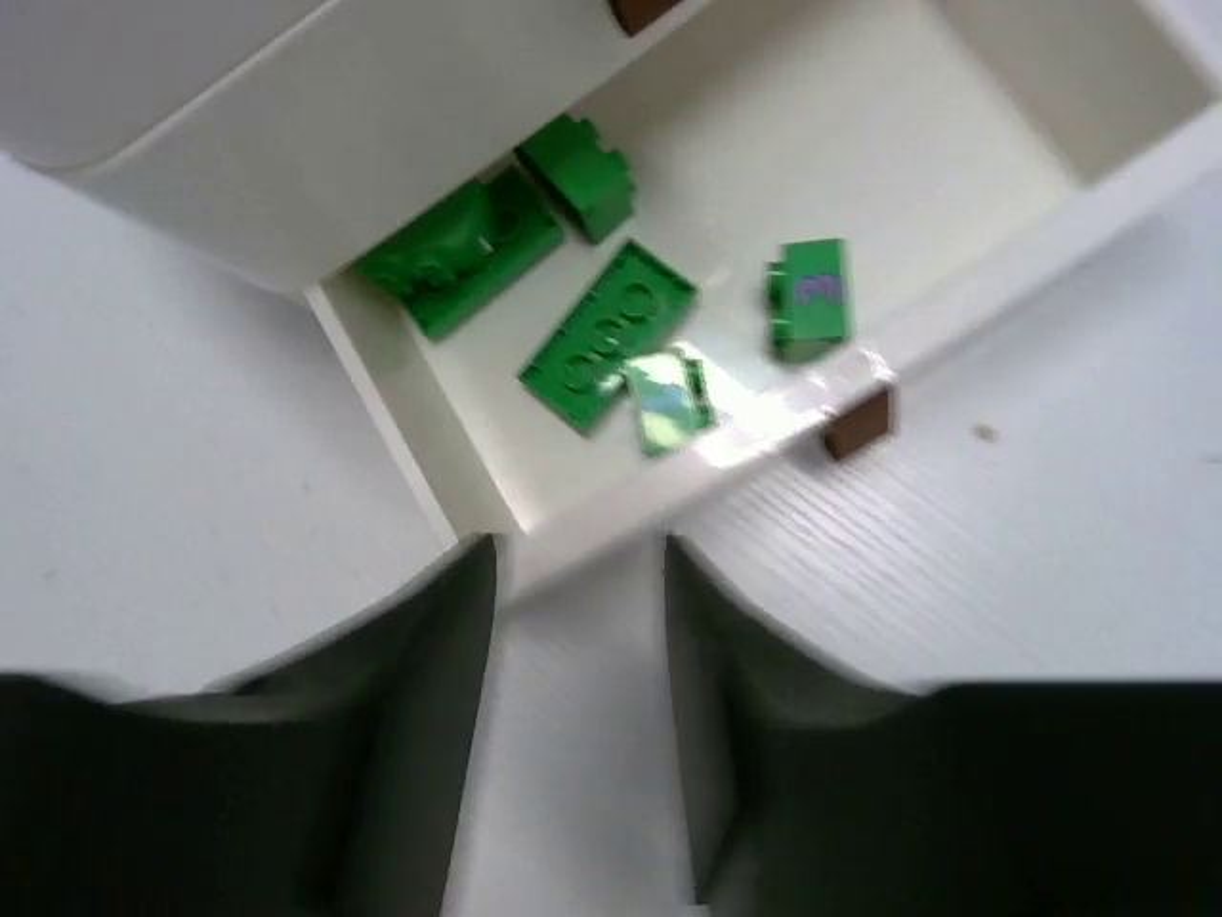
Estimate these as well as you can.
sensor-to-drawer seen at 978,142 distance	26.6cm
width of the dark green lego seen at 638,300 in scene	2.9cm
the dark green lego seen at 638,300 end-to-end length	6.6cm
